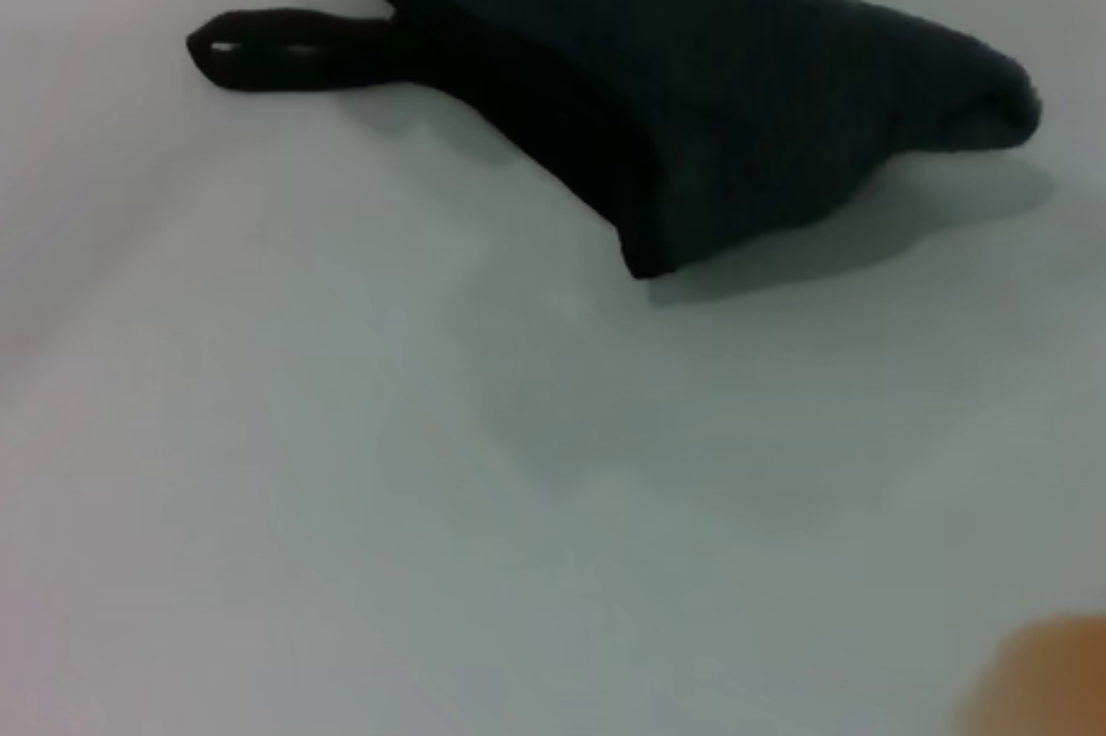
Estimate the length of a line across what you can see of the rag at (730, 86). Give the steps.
Actual size ≈ 16.3 cm
Endpoints: (223, 86), (1034, 86)
Size in pixels = 1034 − 223 = 811 px
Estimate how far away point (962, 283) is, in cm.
27.6
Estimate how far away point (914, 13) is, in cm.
30.8
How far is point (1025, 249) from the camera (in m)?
0.279
